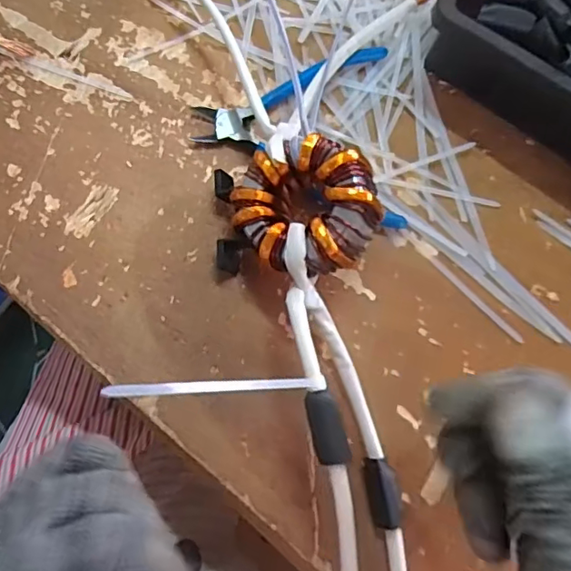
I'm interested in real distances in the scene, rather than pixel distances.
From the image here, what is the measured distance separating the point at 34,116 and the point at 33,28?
79 mm

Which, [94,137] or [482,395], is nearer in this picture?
[482,395]

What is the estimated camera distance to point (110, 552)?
0.175 metres

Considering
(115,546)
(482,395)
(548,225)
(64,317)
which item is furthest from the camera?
(548,225)

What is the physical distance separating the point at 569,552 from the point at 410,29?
32.1 centimetres

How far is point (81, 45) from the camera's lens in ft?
1.157

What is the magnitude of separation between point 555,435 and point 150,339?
0.196 metres

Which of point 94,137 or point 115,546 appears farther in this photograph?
point 94,137

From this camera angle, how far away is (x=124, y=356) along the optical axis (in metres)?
0.313

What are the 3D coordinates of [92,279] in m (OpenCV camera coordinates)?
(-0.121, -0.003, 0.319)

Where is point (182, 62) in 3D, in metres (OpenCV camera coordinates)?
(-0.075, -0.164, 0.363)

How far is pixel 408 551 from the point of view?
0.318 m

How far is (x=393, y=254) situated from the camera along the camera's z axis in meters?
0.358

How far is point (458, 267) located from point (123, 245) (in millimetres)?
210

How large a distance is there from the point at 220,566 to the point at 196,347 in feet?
0.667

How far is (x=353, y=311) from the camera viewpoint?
345 mm

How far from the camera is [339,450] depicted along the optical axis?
272mm

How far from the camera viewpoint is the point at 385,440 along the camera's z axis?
33.0cm

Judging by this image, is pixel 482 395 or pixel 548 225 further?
pixel 548 225

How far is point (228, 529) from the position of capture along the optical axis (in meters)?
0.445

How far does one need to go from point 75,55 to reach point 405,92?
0.241 metres

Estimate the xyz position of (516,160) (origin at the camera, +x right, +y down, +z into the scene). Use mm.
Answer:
(151, -88, 388)

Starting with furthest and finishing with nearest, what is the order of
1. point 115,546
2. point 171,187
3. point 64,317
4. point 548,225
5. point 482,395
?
point 548,225 > point 171,187 > point 64,317 > point 482,395 > point 115,546
